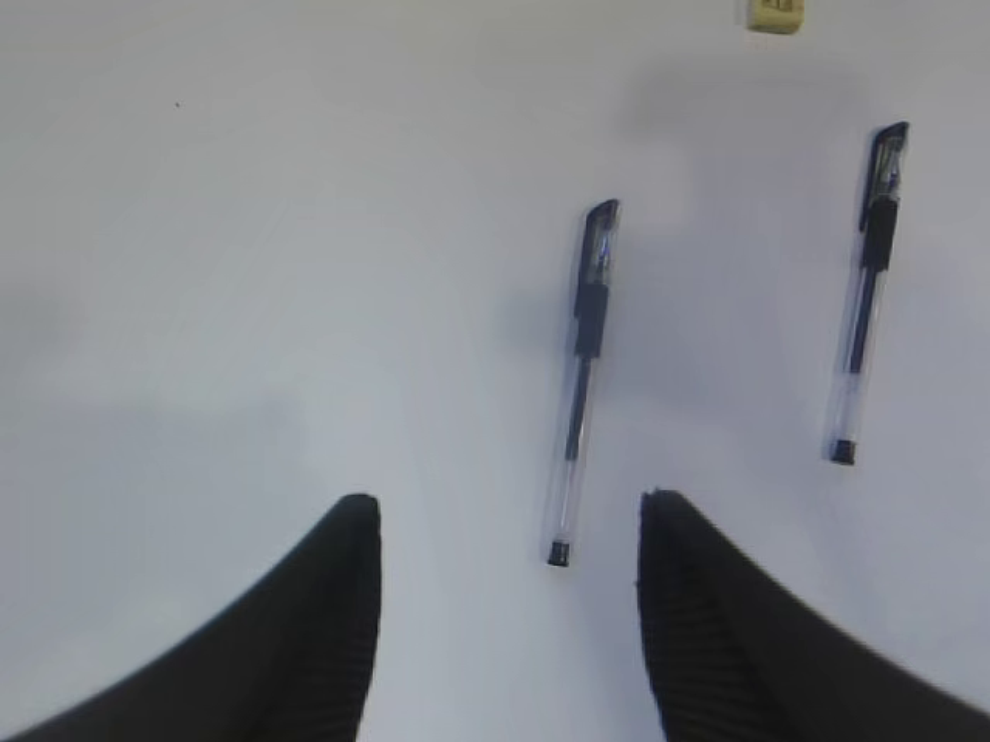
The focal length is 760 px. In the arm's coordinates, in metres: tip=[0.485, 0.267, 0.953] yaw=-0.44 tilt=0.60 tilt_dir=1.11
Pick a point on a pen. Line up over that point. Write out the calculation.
Pen: at (882, 194)
Going straight down, the gripper lands at: (496, 532)
Offset right in the picture ≈ 0.162 m
Offset up in the picture ≈ 0.140 m
Picture right, in the arm's axes = (cos(yaw), sin(yaw)) = (cos(-0.44), sin(-0.44)) = (0.905, -0.426)
Picture up, in the arm's axes = (-sin(yaw), cos(yaw)) = (0.426, 0.905)
Move = offset right * picture right + offset up * picture up = 0.162 * (0.905, -0.426) + 0.140 * (0.426, 0.905) = (0.206, 0.058) m
New position = tip + move = (0.485, 0.267) + (0.206, 0.058) = (0.691, 0.325) m
Distance to move = sqrt(0.206^2 + 0.058^2) = 0.214 m
Already lined up (within 0.02 m)? 0.214 >= 0.02, so no
